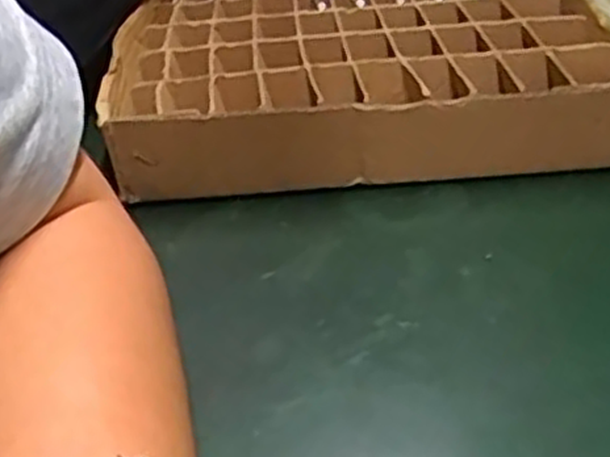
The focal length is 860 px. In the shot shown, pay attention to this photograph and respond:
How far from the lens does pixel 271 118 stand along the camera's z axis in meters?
0.448

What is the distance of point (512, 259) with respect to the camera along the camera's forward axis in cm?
41.8

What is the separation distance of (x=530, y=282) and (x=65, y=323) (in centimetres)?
21.7

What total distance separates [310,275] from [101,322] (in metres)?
0.142

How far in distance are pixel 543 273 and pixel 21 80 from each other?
249mm

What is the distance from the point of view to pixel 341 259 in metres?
0.430

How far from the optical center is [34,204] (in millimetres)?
317

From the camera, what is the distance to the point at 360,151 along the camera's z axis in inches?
18.27

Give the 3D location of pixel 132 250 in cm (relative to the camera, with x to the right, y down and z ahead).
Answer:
(-6.8, 0.8, 33.9)

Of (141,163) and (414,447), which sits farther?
(141,163)

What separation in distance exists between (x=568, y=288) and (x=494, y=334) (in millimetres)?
50

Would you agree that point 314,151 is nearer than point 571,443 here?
No

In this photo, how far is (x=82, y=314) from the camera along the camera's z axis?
296 mm

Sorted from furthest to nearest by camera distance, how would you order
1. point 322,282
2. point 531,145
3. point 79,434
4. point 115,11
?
point 115,11 > point 531,145 > point 322,282 > point 79,434

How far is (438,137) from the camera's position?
0.460 meters

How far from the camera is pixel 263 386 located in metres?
0.356

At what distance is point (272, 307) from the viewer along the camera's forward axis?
1.314ft

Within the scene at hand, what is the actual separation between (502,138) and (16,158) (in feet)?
0.855

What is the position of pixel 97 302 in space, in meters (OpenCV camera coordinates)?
(-0.072, 0.026, 0.303)

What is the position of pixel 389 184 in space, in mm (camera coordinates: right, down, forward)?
(47, -25, 476)

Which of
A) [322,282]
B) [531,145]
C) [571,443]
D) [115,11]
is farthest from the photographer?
[115,11]

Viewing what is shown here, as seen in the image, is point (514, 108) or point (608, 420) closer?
point (608, 420)

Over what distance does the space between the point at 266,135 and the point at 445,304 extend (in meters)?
0.135
